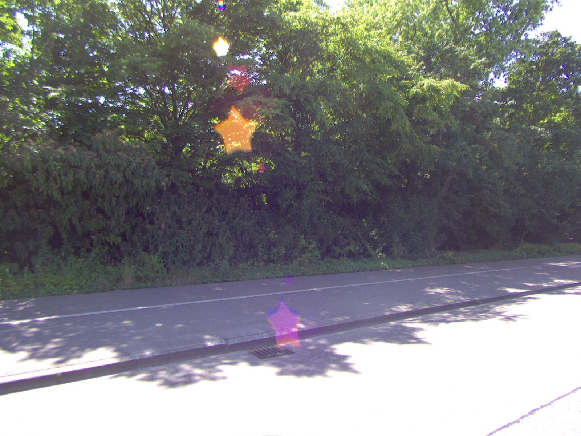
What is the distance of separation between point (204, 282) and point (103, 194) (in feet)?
11.4

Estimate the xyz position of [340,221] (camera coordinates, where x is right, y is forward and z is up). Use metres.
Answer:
(1.91, 14.00, -0.15)

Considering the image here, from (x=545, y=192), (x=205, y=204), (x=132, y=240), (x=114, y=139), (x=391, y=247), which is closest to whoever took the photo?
(x=114, y=139)

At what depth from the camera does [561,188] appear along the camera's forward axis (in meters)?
20.8

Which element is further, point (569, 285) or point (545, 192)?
point (545, 192)

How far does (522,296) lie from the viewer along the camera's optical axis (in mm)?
8514

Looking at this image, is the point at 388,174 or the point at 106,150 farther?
the point at 388,174

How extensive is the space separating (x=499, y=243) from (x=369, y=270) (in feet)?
38.5

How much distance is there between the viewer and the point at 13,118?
7171mm

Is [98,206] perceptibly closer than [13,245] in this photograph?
No

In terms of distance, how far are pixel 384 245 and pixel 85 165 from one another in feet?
37.0

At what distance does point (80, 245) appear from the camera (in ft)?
32.4

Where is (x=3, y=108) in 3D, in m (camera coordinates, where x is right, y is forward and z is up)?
(-6.24, 7.50, 2.29)

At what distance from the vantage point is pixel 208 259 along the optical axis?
35.5ft

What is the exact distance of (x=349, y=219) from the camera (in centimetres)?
1431

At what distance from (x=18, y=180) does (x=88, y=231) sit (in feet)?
6.99

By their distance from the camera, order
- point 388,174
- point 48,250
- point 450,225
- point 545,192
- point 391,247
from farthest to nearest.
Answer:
point 545,192
point 450,225
point 388,174
point 391,247
point 48,250

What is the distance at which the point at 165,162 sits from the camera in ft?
40.6

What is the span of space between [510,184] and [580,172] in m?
3.66

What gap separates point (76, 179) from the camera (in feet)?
26.1

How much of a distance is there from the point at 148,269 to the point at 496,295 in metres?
8.45

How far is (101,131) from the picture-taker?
341 inches

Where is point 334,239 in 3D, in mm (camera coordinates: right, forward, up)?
(1653, 13614, -768)
